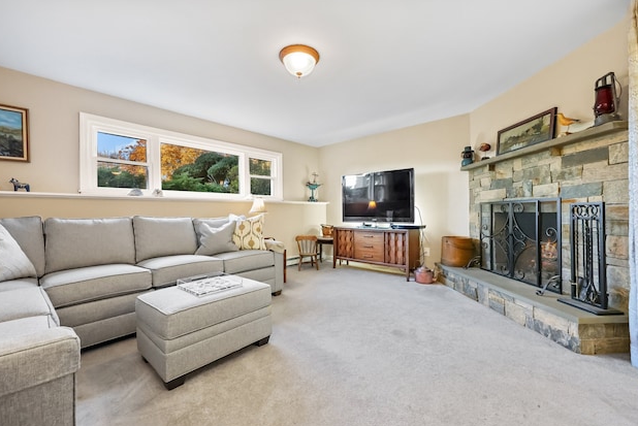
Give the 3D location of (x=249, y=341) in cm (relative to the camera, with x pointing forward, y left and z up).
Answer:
(184, 49, -90)

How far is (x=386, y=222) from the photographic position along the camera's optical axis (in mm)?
4250

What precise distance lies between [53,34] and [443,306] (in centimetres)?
410

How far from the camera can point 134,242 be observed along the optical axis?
8.69 ft

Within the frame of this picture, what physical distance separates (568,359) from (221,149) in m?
4.37

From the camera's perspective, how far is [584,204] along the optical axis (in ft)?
6.57

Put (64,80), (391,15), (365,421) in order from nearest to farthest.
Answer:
1. (365,421)
2. (391,15)
3. (64,80)

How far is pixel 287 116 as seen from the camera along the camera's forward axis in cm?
372

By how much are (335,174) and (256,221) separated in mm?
2352

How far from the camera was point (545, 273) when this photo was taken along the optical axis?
257 centimetres

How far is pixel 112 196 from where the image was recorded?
2909 mm

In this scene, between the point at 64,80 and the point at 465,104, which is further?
the point at 465,104

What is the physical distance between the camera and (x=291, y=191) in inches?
198

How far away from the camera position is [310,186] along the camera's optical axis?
17.1 ft

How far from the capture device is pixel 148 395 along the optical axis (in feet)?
4.65

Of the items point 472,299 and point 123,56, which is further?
point 472,299

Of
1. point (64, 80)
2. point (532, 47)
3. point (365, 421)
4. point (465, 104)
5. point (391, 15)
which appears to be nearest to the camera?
point (365, 421)

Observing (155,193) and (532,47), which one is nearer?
(532,47)

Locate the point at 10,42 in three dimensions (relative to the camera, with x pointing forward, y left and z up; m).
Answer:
(2.09, 2.45, 1.36)

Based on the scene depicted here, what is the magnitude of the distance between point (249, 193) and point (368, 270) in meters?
2.36

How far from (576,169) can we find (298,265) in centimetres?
369

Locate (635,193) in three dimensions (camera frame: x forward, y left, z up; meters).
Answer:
(1.64, -1.95, 0.12)

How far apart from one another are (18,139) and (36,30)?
3.72 feet
